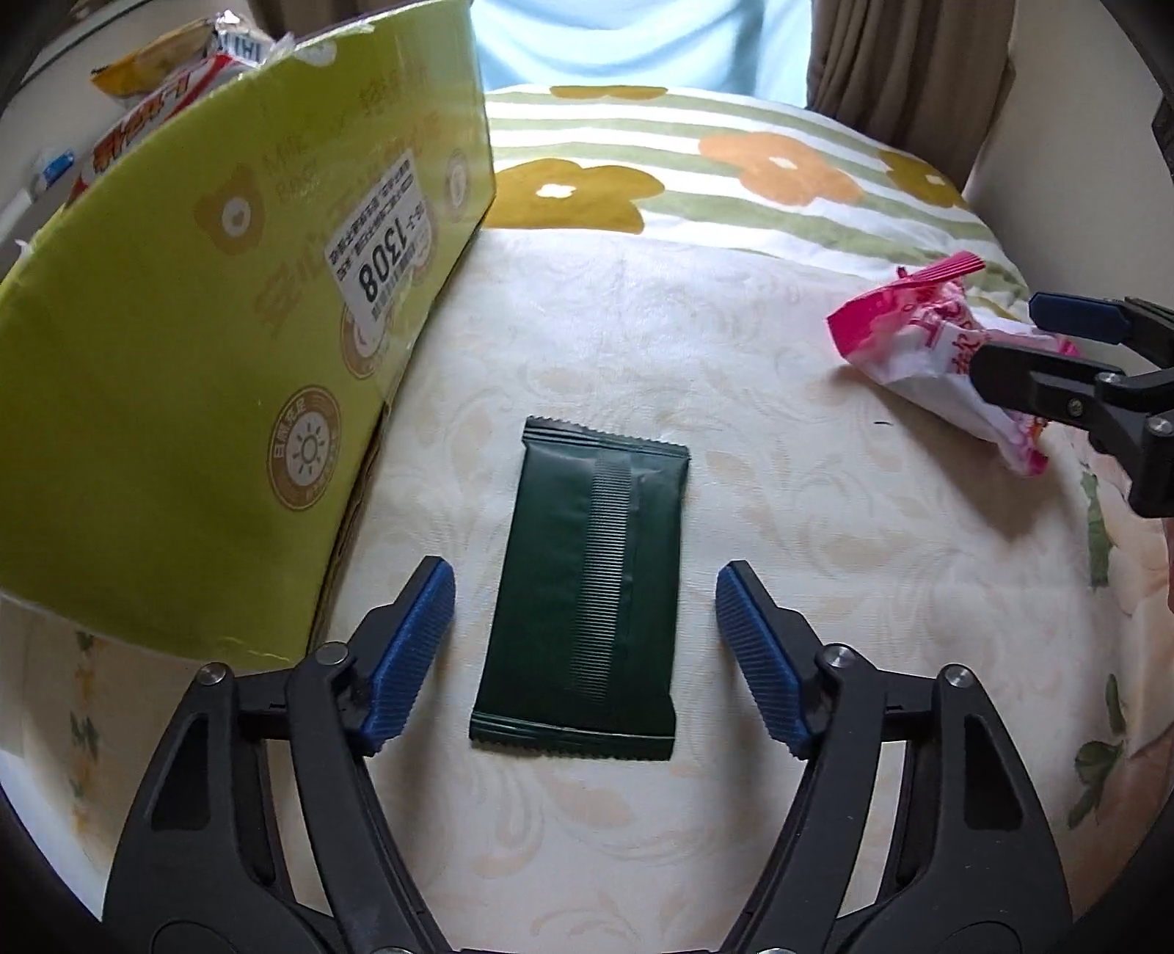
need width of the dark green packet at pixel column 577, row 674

About 5.0 cm.

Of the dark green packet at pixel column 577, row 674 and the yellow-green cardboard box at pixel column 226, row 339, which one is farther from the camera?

The dark green packet.

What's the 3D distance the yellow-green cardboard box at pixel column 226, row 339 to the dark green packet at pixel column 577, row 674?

About 11.7 cm.

